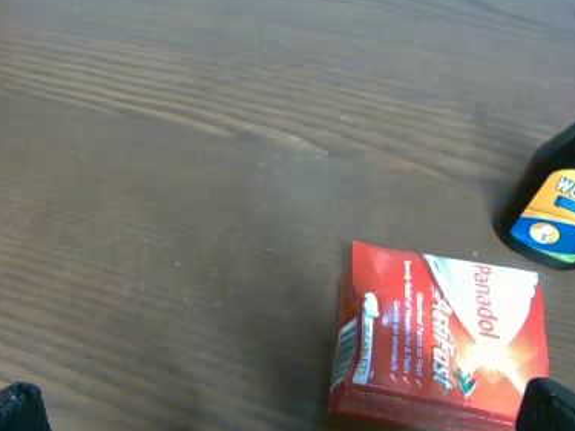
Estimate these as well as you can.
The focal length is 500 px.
The red box: how wide?
A: 88.1 centimetres
B: 40.1 centimetres
C: 18.3 centimetres
D: 8.3 centimetres
Answer: D
